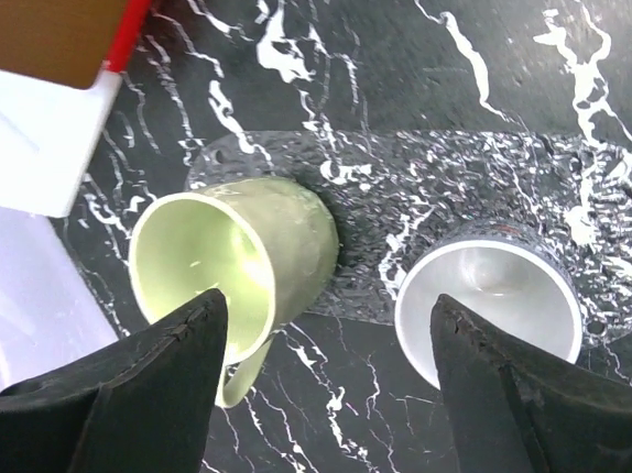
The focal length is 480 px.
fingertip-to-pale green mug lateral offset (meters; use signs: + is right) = -0.026
